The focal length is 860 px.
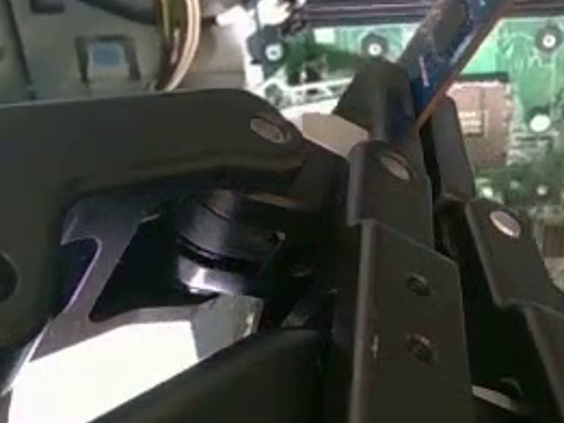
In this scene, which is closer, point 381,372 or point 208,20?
point 381,372

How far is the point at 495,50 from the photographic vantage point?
357mm

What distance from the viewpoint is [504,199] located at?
39.5cm

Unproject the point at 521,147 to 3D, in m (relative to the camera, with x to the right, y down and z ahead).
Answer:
(0.110, -0.029, 0.381)

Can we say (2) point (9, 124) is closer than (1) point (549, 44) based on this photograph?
Yes

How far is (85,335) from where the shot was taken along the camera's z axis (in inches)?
3.91

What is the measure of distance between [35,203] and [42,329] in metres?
0.014

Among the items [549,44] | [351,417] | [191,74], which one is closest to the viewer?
[351,417]

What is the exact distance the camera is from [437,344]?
83 millimetres

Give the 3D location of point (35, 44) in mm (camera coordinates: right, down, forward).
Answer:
(-109, -75, 387)

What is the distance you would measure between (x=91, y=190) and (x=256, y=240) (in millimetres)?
27

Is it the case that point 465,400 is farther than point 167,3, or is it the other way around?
point 167,3

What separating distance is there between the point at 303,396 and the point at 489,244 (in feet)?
0.138

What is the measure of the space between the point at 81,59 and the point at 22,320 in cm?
33.4

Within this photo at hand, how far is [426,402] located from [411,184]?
4.6 centimetres

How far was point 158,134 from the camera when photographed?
0.099 meters

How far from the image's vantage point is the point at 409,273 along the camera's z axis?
3.62 inches

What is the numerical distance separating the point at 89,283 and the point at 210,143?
0.021 m

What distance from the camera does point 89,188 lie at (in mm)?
86

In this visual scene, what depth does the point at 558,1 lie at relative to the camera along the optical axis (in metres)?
0.336

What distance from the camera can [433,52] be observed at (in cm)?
14.7

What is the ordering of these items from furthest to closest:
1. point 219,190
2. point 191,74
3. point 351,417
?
point 191,74 → point 219,190 → point 351,417

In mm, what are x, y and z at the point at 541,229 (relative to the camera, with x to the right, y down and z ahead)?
(125, 9, 404)
